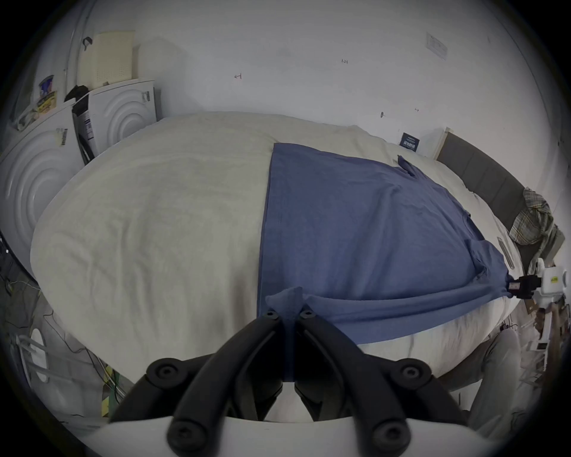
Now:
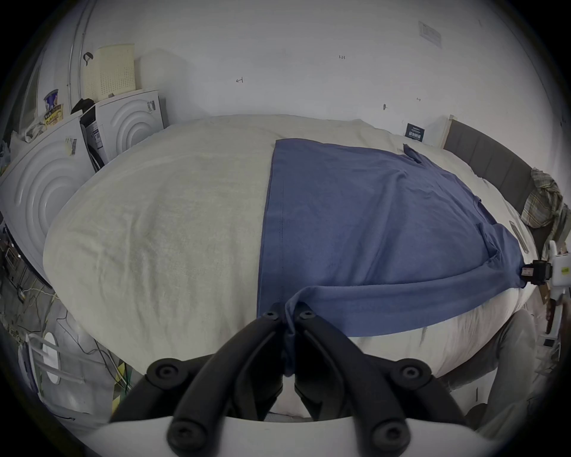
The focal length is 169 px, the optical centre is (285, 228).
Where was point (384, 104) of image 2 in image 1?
[382, 111]
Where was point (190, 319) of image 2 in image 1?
[192, 342]
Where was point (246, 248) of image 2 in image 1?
[245, 269]
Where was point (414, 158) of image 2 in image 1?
[408, 170]
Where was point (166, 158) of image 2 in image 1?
[158, 157]
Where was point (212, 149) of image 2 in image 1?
[206, 150]
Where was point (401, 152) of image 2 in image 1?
[395, 163]
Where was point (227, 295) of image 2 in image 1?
[227, 318]
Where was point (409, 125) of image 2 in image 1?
[404, 134]
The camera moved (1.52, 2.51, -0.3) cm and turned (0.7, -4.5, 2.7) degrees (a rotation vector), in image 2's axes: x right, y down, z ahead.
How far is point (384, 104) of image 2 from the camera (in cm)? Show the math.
Same point in image 1: (382, 111)
Lens distortion: too large to triangulate
Depth by eye ≈ 81.9 cm
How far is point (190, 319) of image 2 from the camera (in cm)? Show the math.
Same point in image 1: (192, 342)
Lens distortion: too large to triangulate
Depth by eye ≈ 12.2 cm
